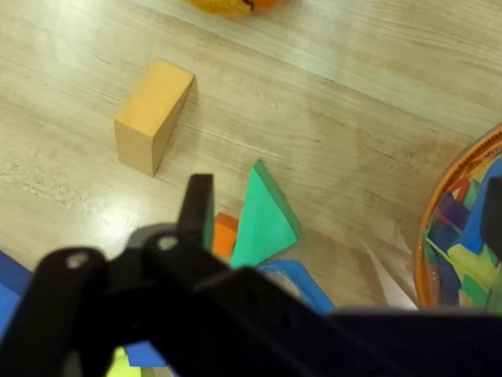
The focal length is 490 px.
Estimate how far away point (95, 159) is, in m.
0.47
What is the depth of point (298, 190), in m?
0.45
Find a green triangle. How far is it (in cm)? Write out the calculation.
Pixel: (269, 225)
Edge pixels: (242, 212), (299, 226)
Apparent span = √((299 − 242)² + (226 − 212)²) = 59 px
True span ≈ 5.3 cm
Depth = focal length × true span / apparent span = 490 × 5.3 / 59 = 44.0 cm
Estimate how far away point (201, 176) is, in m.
0.15
